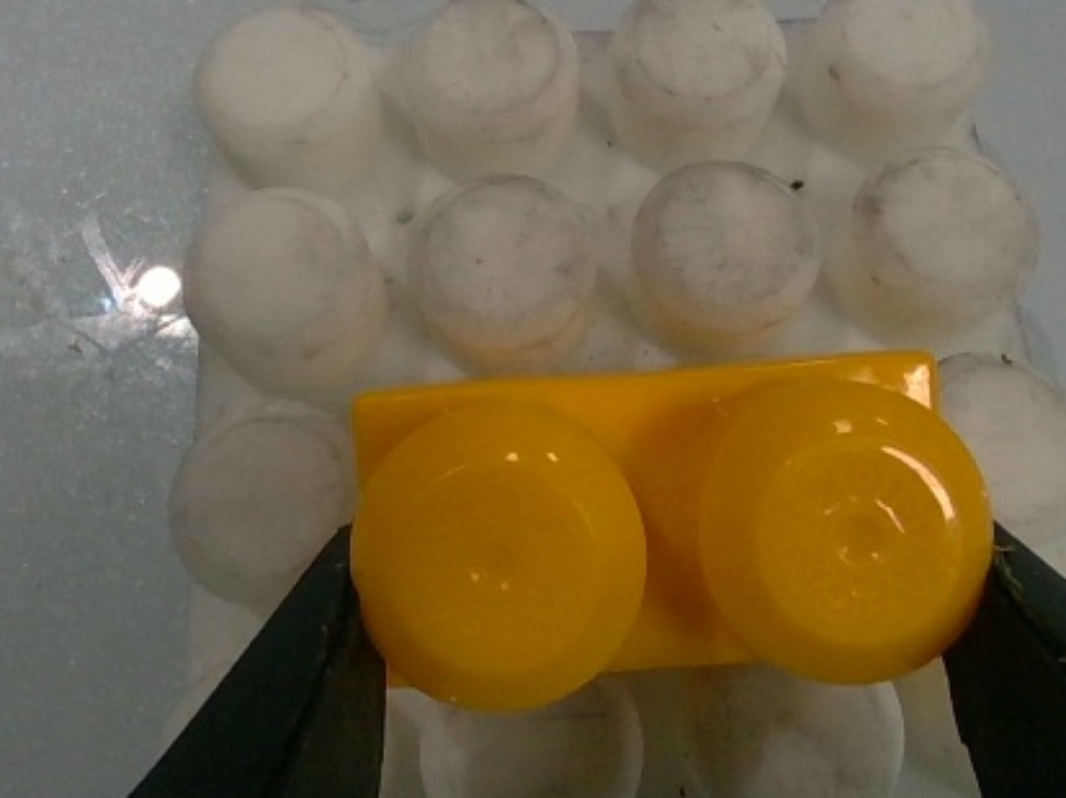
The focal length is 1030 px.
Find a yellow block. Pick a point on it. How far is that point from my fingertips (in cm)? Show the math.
Where the fingertips would meet: pixel (628, 519), depth ≈ 10.2 cm
Yellow block: pixel (565, 531), depth ≈ 8.1 cm
Forward = object depth - fingertip depth = 8.1 - 10.2 = -2.1 cm
Right of the fingertips ≈ -0.7 cm
Down from the fingertips ≈ -0.3 cm
Distance = √(forward² + right² + down²) = √((-2.1)² + (-0.7)² + (-0.3)²) = 2.2 cm
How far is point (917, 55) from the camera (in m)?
0.141
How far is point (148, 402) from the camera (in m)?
0.159
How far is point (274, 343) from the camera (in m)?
0.133
